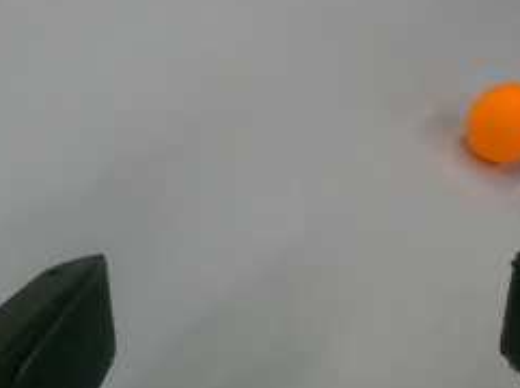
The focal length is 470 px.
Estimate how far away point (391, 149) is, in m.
0.251
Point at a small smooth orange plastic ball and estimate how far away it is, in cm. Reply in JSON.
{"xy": [508, 121], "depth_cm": 22.8}
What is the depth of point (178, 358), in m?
0.173
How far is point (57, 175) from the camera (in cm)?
21.2
